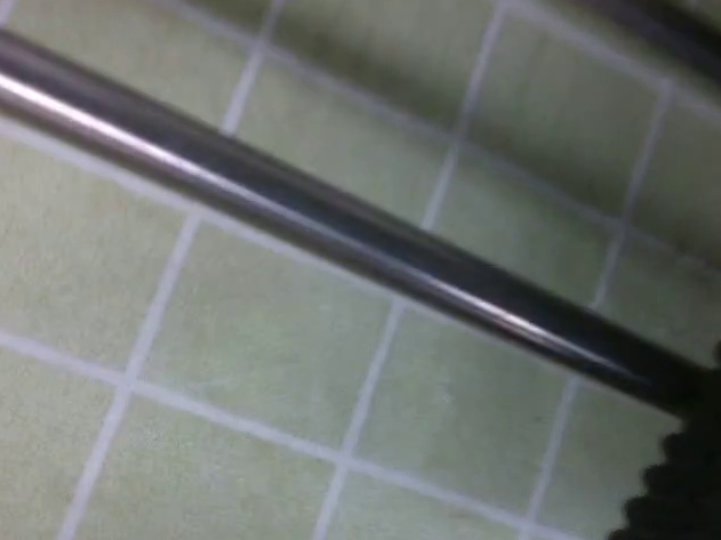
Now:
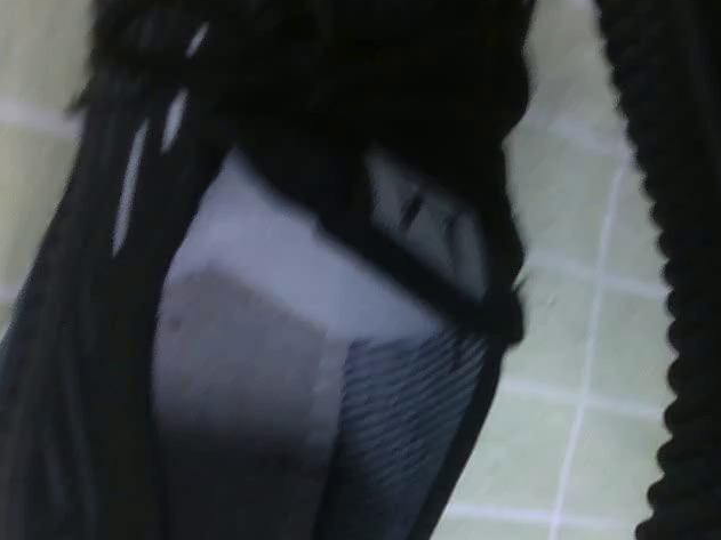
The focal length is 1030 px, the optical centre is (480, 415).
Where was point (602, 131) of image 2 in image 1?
out of view
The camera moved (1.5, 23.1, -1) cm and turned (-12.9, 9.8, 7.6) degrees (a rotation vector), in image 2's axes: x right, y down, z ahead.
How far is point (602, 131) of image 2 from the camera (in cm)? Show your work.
Same point in image 1: out of view, so can't triangulate
Depth ≈ 32.7 cm
